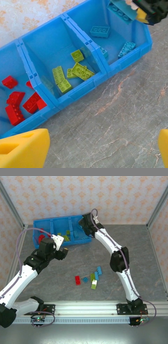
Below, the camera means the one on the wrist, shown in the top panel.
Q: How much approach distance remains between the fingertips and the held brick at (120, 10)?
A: 261 mm
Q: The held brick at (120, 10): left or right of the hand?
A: Right
